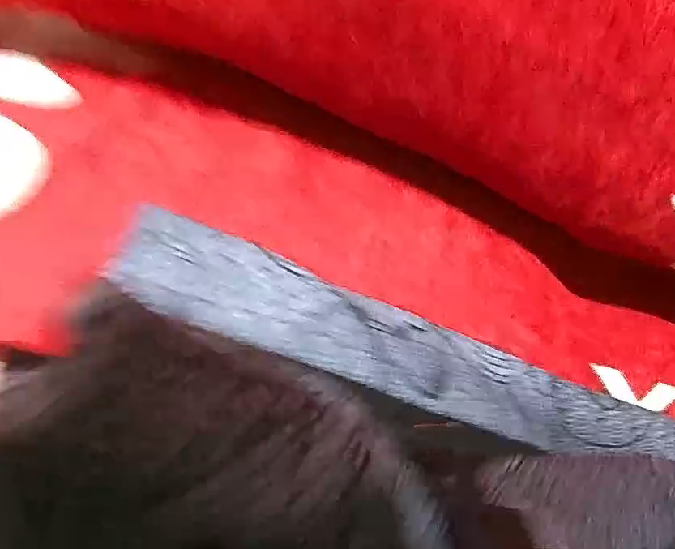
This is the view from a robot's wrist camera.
<question>Find a red blanket and give the pixel. (Use 'n/a' if it's out of view.)</question>
<answer>x=282, y=208</answer>
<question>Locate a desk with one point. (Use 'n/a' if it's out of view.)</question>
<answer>n/a</answer>
